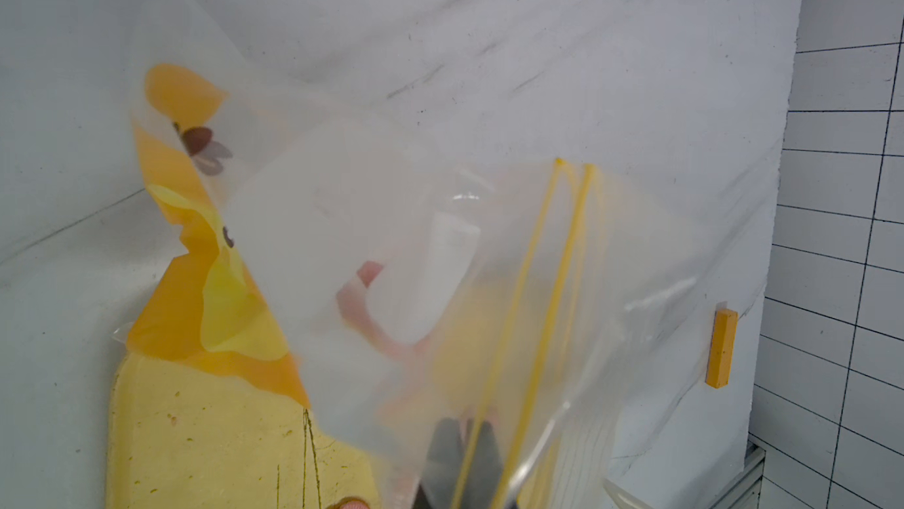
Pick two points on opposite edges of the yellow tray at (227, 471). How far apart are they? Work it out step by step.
Real size ≈ 14.5 cm
Opposite edges: (107, 468), (369, 468)
Size in pixels = 369 − 107 = 262 px
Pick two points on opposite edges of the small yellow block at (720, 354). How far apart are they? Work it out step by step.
Real size ≈ 9.6 cm
Opposite edges: (716, 388), (727, 310)
Size in pixels = √((727 − 716)² + (388 − 310)²) = 79 px
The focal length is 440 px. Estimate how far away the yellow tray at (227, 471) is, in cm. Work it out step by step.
Distance from the camera = focal length × real size / size in pixels = 440 × 14.5 / 262 = 24.4 cm
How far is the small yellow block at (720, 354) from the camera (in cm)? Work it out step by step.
Distance from the camera = focal length × real size / size in pixels = 440 × 9.6 / 79 = 53.5 cm
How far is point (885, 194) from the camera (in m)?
0.58
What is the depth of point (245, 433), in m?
0.24
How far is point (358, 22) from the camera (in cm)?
25.5
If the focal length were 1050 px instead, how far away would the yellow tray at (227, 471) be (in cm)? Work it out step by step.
Distance from the camera = focal length × real size / size in pixels = 1050 × 14.5 / 262 = 58.1 cm
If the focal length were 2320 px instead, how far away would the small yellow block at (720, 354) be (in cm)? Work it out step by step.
Distance from the camera = focal length × real size / size in pixels = 2320 × 9.6 / 79 = 281.9 cm
